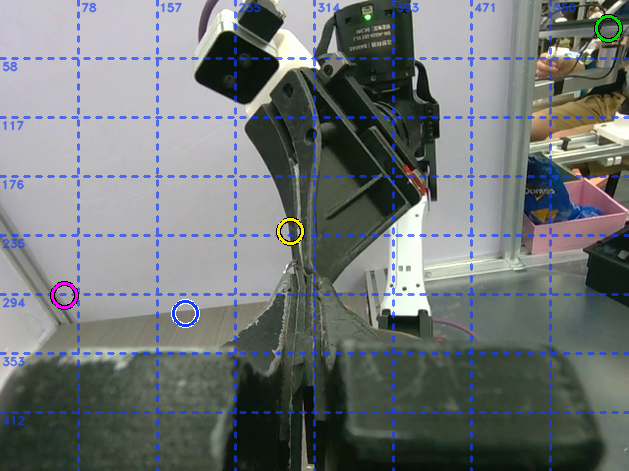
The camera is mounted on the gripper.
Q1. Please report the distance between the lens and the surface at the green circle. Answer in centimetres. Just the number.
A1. 67.4

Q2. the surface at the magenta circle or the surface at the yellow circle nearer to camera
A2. surface at the yellow circle

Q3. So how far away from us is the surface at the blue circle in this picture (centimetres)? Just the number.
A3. 83.6

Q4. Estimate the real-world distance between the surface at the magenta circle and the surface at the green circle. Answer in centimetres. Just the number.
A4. 122.1

